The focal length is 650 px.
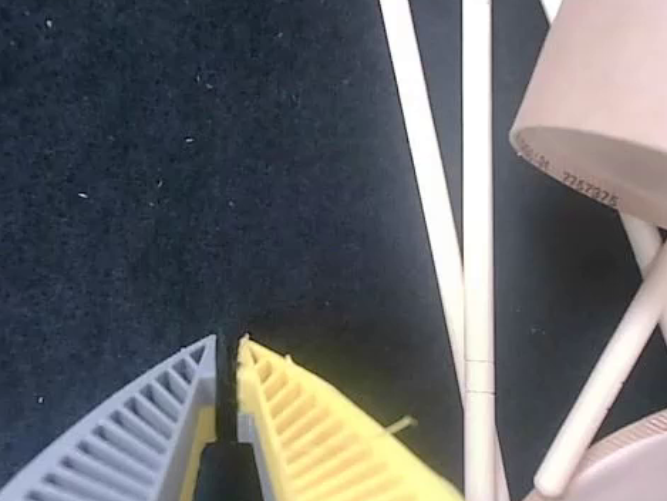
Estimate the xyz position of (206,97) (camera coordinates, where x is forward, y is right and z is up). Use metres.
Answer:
(0.153, -0.030, 0.036)

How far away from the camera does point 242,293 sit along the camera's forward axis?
0.487ft

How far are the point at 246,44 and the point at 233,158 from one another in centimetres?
2.8

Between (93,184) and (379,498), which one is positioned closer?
(379,498)

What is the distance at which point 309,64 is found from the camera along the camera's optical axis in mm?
154

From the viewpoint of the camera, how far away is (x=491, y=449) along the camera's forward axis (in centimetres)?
13.9

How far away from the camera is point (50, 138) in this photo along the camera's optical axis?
5.92 inches

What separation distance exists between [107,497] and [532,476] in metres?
0.09

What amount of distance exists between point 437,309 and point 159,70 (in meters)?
0.09

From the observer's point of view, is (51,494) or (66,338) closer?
(51,494)

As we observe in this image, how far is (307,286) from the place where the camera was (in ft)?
0.49

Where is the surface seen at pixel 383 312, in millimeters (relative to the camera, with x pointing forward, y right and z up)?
(148, 11, -14)

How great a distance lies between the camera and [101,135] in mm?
151

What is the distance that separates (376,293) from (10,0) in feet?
0.37

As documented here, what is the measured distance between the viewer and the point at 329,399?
11.1 cm

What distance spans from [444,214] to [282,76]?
5.0 cm

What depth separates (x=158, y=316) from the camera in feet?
0.48

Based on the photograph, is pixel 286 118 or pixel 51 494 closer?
pixel 51 494

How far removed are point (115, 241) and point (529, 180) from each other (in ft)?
0.31

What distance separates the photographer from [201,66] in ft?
0.50

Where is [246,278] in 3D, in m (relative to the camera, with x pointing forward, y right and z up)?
(0.149, -0.020, -0.006)
